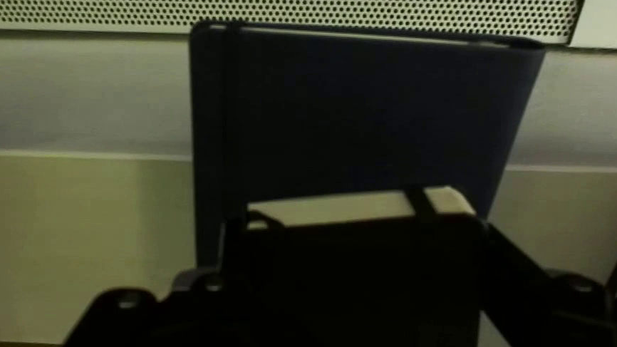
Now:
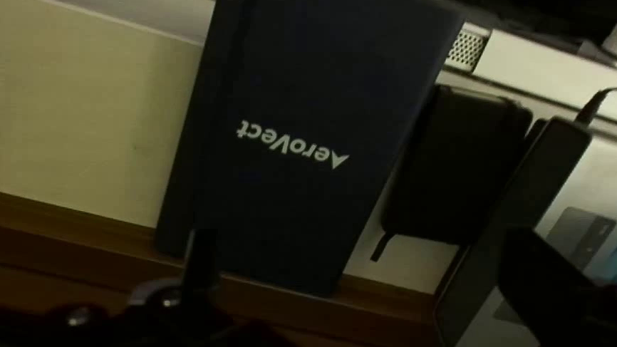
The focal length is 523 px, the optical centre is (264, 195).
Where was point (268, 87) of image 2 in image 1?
[282, 198]
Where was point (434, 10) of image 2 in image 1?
[495, 57]
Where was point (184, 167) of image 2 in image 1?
hidden
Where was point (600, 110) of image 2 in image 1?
out of view
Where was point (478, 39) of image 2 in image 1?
[569, 1]
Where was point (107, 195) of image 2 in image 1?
hidden
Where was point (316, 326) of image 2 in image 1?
out of view
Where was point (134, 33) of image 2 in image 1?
[109, 164]
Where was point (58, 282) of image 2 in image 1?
out of view
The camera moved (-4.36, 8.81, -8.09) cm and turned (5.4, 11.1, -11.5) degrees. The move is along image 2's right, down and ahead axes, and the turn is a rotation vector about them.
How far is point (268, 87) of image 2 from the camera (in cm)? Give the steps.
Match in image 1: (282, 198)
Lens distortion: small
Without the rotation = (282, 198) rotated by (-5.4, -11.1, 11.5) degrees = (174, 241)
Disparity in y = 241 - 87 = 154 px
Pixels from centre = 241 - 195 = 46 px
Depth = (focal length · move down - pixels from centre · move ahead) / disparity = (523 · 8.81 - 46 · (-8.09)) / 154 = (4607.63 - (-372.14)) / 154 = 4979.77 / 154 = 32.3 cm
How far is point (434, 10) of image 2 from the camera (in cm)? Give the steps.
Match in image 1: (495, 57)
Lens distortion: small
Without the rotation = (495, 57) rotated by (-5.4, -11.1, 11.5) degrees = (396, 151)
Disparity in y = 151 - 10 = 141 px
Pixels from centre = 151 - 195 = -44 px
Depth = (focal length · move down - pixels from centre · move ahead) / disparity = (523 · 8.81 - (-44) · (-8.09)) / 141 = (4607.63 - 355.96) / 141 = 4251.67 / 141 = 30.2 cm
